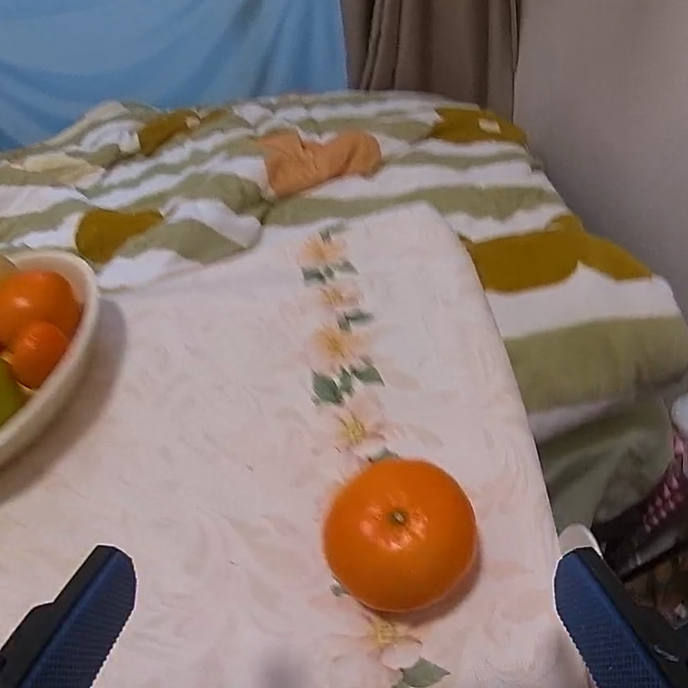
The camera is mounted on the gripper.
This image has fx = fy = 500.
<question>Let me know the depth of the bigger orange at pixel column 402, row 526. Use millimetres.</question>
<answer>Approximately 168 mm.</answer>
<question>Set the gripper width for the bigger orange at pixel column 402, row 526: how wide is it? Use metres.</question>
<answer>roughly 0.056 m</answer>
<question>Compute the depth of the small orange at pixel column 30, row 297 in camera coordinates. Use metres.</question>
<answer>About 0.251 m from the camera.</answer>
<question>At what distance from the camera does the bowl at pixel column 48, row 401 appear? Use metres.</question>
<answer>Looks like 0.229 m.</answer>
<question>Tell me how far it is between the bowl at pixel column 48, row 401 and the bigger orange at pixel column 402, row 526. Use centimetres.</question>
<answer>Roughly 18.9 cm.</answer>
